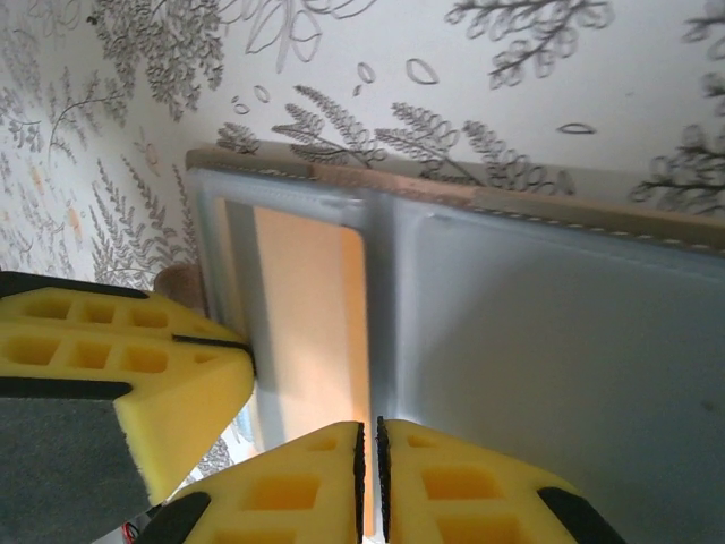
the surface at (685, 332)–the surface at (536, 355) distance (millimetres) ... 22
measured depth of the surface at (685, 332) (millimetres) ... 60
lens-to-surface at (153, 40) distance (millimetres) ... 136
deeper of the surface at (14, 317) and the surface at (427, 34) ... surface at (14, 317)
